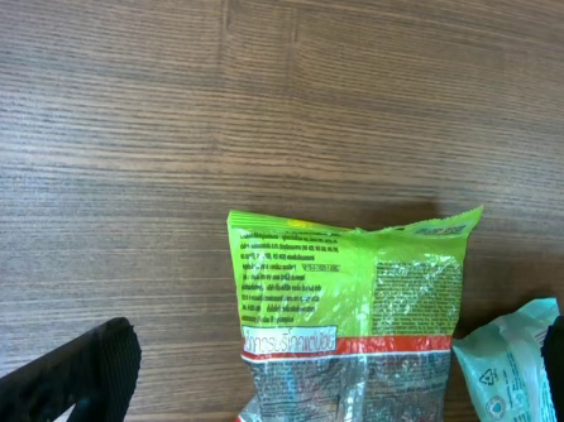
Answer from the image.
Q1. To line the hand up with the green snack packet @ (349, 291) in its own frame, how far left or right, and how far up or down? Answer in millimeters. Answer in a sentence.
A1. Aligning the claw with the green snack packet @ (349, 291) in the gripper's own frame takes 4 mm to the right and 62 mm down.

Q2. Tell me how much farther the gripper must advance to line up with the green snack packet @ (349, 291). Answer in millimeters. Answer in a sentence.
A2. For the fingertips to be even with the green snack packet @ (349, 291), the arm must advance 94 mm.

